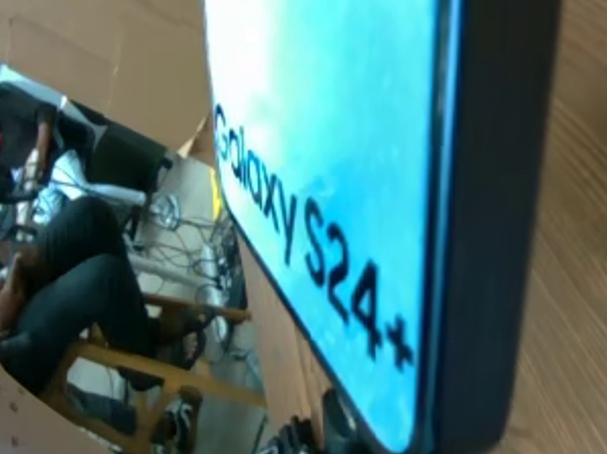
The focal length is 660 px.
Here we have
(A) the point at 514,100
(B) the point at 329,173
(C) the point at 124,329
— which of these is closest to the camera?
(A) the point at 514,100

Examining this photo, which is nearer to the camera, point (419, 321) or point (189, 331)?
point (419, 321)

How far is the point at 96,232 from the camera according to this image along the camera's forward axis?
1.986m

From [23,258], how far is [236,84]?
203.0 centimetres

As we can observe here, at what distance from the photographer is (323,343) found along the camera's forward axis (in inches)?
2.69

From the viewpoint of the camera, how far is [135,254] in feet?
11.399

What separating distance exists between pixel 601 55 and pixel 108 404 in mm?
2123

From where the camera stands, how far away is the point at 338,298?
6.2 cm

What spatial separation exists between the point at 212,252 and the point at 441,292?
118.34 inches

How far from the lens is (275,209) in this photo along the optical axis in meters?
0.081

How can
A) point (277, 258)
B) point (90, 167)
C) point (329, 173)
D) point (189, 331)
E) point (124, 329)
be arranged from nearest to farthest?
point (329, 173), point (277, 258), point (124, 329), point (189, 331), point (90, 167)

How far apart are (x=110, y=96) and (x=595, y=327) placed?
63.0 centimetres

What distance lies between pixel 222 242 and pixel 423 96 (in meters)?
2.959

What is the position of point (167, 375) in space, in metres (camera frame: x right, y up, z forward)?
(-0.409, -0.458, 2.046)

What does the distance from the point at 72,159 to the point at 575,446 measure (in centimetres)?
355.7

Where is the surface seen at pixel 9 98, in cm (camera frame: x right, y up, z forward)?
(-151.1, 66.4, 359.0)

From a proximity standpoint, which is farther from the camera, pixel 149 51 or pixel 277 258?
pixel 149 51

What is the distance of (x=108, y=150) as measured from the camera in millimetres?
3617

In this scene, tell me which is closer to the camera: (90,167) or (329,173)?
(329,173)

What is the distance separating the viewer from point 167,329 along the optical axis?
7.587 ft

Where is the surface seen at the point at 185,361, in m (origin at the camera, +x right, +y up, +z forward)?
(-0.379, -0.445, 2.195)

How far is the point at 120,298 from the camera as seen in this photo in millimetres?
1908

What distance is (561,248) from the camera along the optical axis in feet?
1.494
